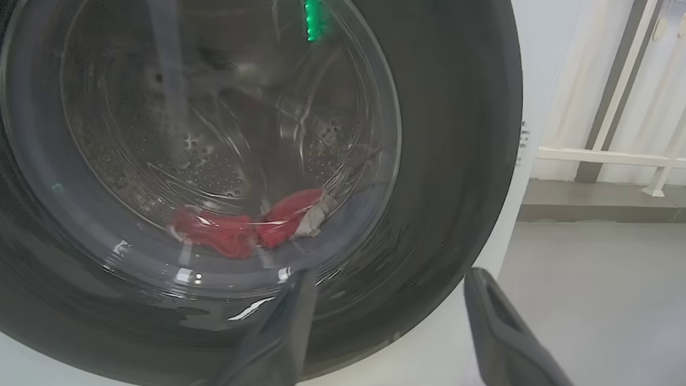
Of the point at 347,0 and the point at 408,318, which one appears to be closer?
the point at 347,0

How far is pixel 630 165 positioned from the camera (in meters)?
1.52

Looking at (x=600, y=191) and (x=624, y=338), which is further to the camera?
(x=600, y=191)

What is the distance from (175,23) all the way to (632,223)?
1.66 meters

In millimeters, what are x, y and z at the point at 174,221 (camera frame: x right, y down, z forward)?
(-179, 33, 432)

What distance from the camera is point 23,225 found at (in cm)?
32.4

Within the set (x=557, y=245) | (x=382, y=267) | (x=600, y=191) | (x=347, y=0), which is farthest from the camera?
(x=600, y=191)

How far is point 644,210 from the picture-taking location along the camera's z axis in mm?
1357

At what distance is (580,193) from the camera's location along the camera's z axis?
1455 mm

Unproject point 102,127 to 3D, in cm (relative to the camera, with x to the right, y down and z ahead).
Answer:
(-21.6, -5.8, 37.8)

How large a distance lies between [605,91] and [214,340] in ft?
5.27

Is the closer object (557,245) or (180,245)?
(180,245)

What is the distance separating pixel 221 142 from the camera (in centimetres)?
40.6

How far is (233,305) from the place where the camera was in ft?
1.24

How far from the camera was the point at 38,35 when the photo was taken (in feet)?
0.99

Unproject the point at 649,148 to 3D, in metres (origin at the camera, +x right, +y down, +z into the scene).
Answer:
(1.261, -0.194, 1.452)

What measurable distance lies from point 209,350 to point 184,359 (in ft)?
0.08

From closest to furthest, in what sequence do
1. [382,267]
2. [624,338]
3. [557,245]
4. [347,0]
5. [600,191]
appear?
[347,0] < [382,267] < [624,338] < [557,245] < [600,191]

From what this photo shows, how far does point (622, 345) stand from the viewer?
2.459ft

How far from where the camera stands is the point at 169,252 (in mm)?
409

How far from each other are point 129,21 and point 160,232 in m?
0.20

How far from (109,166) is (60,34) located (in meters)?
0.12

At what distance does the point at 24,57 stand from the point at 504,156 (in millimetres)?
365
